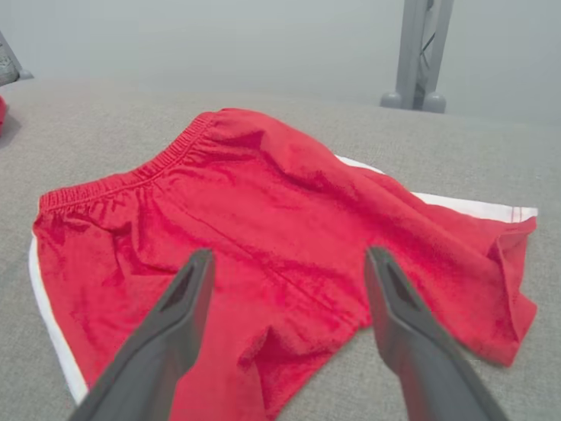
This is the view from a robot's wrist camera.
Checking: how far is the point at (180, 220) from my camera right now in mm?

296 millimetres

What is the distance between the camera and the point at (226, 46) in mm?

741 millimetres

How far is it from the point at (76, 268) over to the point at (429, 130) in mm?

339 millimetres

